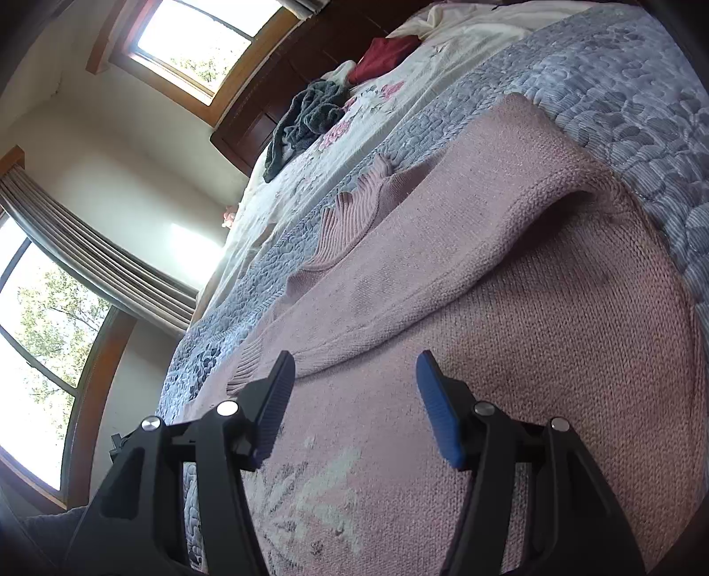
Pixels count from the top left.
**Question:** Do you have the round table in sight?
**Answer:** no

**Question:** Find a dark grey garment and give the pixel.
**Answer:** (309,115)

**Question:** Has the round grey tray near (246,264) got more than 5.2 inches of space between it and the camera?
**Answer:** round grey tray not found

